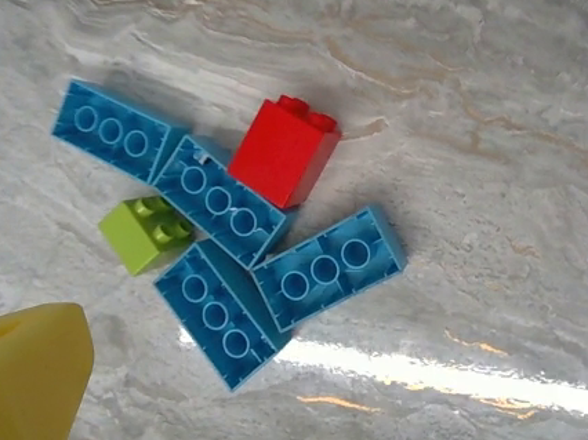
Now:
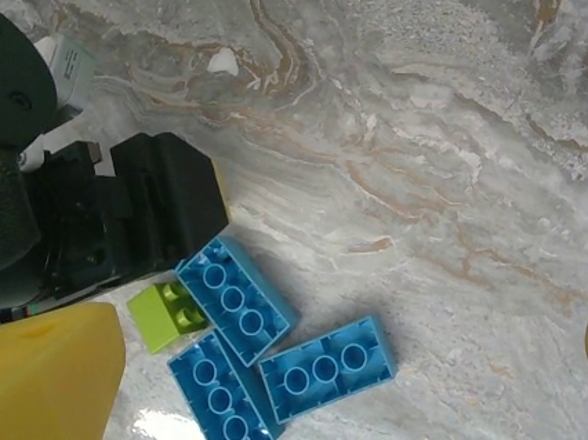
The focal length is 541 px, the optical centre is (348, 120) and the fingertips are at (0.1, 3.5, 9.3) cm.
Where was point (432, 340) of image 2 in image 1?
[444, 226]
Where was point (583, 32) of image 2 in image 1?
out of view
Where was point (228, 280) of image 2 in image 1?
[210, 182]
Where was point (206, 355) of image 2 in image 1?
[194, 270]
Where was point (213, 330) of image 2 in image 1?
[198, 242]
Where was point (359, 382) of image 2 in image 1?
[366, 280]
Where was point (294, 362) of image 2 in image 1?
[290, 265]
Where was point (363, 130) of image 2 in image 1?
out of view
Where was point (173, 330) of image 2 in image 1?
[152, 248]
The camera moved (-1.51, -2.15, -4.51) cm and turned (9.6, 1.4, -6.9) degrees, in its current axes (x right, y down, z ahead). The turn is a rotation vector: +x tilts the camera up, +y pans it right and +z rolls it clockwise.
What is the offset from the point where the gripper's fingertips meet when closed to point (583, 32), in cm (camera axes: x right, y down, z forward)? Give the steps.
Same point in image 1: out of view, so can't triangulate
Depth by eye ≈ 30.4 cm
Right of the camera = (x - centre x) × depth / focal length = (583 - 348) × 30.4 / 541 = 13.2 cm
Down from the camera = (y - centre y) × depth / focal length = (32 - 120) × 30.4 / 541 = -4.9 cm
Offset = (right, down, depth) - fingertips = (13.2, -4.9, 30.4) - (0.1, 3.5, 9.3) = (13.1, -8.4, 21.1) cm
Would closing now pinch that exact spot? no
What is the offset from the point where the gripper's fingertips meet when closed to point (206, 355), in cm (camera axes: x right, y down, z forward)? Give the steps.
Same point in image 1: (194, 270)
Lens distortion: small
With the camera's turn undone = (194, 270) rotated by (-9.6, -1.4, 6.9) degrees = (146, 352)
Parallax in x = 146 - 206 = -60 px
Pixels from centre = 146 - 348 = -202 px
Depth = (focal length × move right - pixels from centre × move ahead) / parallax = (541 × (-1.51) - (-202) × (-4.51)) / (-60) = (-816.91 - 911.02) / (-60) = -1727.93 / (-60) = 28.8 cm
Right of the camera = (x - centre x) × depth / focal length = (206 - 348) × 28.8 / 541 = -7.6 cm
Down from the camera = (y - centre y) × depth / focal length = (355 - 120) × 28.8 / 541 = 12.5 cm
Offset = (right, down, depth) - fingertips = (-7.6, 12.5, 28.8) - (0.1, 3.5, 9.3) = (-7.7, 9.0, 19.5) cm
Would closing now pinch that exact spot? no
